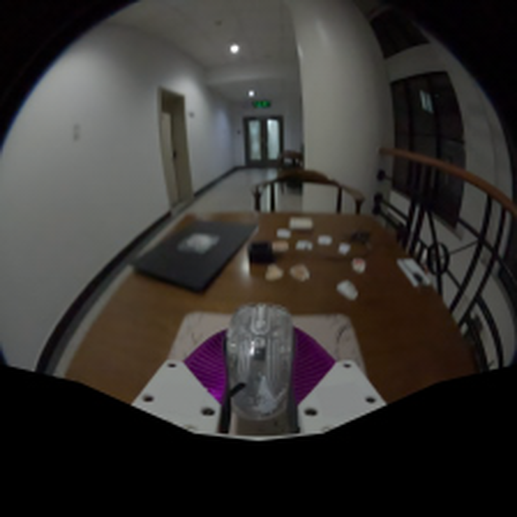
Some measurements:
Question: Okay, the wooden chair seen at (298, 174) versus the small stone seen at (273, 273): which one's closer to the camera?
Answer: Pretty sure it's the small stone.

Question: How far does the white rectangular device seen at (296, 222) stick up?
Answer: Its top is 0.7 inches up.

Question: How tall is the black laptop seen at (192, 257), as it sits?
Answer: Its top is 0.7 inches up.

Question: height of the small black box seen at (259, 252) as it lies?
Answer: It's 1.3 inches tall.

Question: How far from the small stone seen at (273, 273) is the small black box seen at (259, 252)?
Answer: About 2.1 inches apart.

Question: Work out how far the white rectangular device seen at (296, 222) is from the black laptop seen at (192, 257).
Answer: 12.3 inches

